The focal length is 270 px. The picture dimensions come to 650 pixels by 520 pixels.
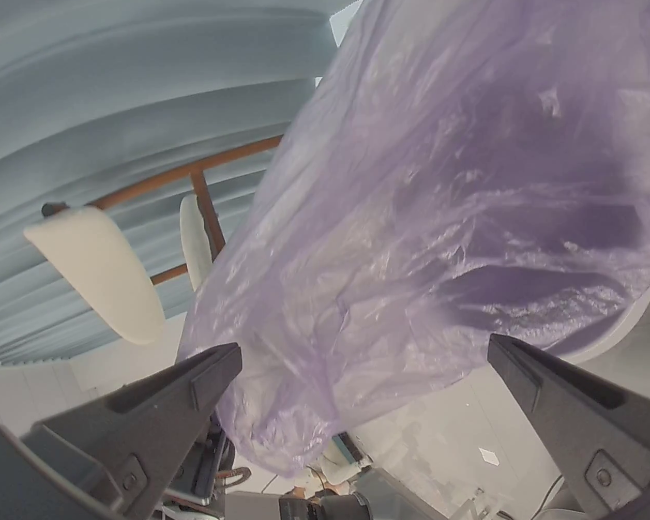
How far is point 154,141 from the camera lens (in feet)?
1.709

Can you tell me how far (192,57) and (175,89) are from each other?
0.208 ft

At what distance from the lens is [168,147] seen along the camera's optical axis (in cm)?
55.5

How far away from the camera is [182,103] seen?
48.5cm

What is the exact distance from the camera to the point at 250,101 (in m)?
0.570

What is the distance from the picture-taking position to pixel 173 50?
34.6cm

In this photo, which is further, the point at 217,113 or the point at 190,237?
the point at 217,113

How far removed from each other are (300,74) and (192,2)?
247mm

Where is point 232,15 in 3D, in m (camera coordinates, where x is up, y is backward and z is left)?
(0.426, -0.358, 0.187)

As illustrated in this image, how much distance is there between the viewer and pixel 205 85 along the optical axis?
15.94 inches

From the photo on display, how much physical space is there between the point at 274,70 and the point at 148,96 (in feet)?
0.780

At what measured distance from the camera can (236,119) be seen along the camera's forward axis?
1.921ft

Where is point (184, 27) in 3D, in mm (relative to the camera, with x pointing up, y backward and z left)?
(377, -332, 259)

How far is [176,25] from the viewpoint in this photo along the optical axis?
0.324m

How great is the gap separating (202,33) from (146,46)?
100mm

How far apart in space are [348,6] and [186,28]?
1.089 ft

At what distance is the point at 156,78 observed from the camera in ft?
1.174

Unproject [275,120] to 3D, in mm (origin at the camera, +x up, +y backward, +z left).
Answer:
(353, -637, 138)

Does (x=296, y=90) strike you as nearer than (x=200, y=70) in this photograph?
No

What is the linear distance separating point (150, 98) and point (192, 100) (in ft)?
0.454
